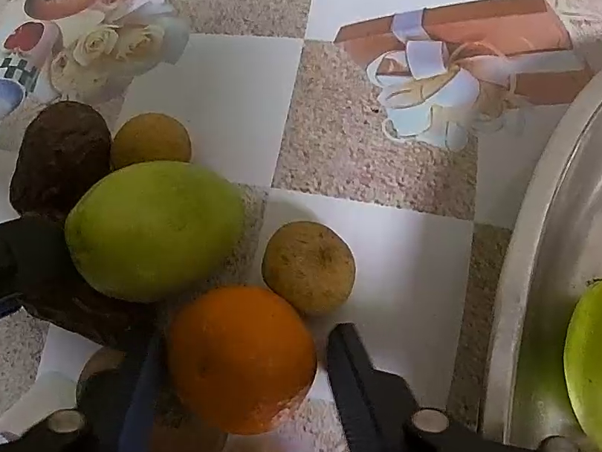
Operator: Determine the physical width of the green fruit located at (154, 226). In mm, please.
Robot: Around 48 millimeters across.
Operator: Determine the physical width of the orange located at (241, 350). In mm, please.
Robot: Around 36 millimeters across.
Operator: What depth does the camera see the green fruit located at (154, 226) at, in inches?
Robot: Around 4.3 inches.
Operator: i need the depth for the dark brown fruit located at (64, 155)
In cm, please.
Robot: About 13.9 centimeters.
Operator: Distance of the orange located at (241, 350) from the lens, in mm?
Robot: I'd say 102 millimeters.
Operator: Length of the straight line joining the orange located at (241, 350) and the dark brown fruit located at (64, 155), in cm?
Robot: approx 8.5 centimeters
